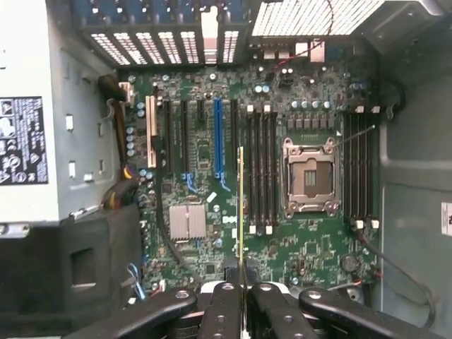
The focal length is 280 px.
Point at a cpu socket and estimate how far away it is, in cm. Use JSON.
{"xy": [309, 181], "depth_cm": 35.7}
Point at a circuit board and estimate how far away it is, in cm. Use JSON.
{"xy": [289, 114], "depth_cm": 35.3}
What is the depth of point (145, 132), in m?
0.35
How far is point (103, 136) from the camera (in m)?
0.30
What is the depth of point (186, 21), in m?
0.24
